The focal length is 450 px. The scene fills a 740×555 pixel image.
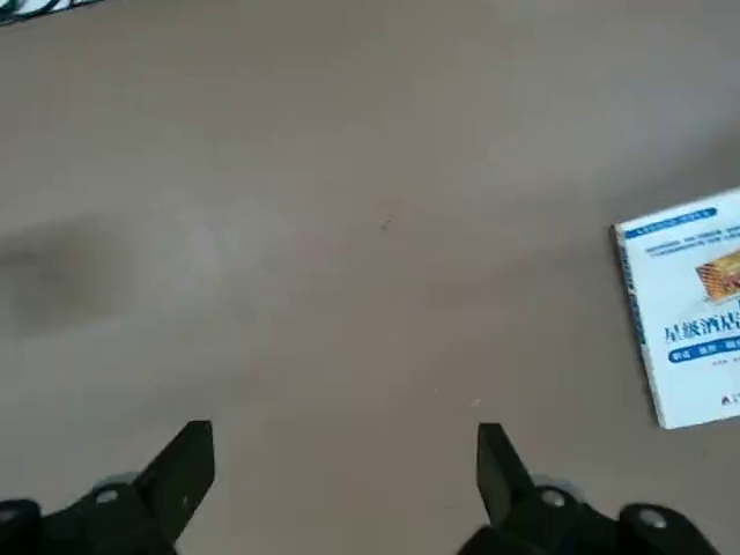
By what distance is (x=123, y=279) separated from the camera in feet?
1.642

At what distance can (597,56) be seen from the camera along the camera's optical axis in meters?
0.460

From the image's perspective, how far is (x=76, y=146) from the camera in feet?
1.581

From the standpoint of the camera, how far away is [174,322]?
0.506 meters

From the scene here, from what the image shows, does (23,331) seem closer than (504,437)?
No

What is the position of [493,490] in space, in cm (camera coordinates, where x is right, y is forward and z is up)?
(3.3, 12.3, -5.7)

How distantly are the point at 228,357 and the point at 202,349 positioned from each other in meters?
0.030

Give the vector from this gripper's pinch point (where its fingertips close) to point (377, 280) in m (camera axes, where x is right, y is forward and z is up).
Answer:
(0.014, 0.339, 0.054)

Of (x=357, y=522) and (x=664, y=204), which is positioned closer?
(x=664, y=204)

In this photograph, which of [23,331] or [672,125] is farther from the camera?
[23,331]

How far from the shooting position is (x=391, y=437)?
51.9 cm

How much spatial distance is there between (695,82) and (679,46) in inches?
1.59

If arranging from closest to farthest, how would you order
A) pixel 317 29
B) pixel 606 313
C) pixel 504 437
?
1. pixel 504 437
2. pixel 317 29
3. pixel 606 313

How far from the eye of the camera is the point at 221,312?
1.652 feet

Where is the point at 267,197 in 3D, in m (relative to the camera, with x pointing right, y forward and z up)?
(-0.113, 0.486, 0.094)

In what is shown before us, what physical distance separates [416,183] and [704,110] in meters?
0.310

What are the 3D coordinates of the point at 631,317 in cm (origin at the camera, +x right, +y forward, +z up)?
(28.7, 49.3, -3.7)

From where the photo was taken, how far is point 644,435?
51.1 centimetres

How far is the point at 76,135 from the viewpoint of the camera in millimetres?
480

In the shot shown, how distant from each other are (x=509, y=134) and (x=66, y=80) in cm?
47.4

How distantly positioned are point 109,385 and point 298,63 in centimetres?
42.1

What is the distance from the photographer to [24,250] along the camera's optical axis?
1.634 feet

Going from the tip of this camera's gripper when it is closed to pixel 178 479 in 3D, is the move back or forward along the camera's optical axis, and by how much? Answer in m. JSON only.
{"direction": "back", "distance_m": 0.040}

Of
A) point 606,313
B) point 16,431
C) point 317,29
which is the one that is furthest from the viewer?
point 16,431

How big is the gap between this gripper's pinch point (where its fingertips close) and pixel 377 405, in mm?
369

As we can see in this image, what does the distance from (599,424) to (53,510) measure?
25.83 inches

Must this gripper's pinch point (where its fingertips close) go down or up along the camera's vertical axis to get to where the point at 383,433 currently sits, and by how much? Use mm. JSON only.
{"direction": "down", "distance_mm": 122}
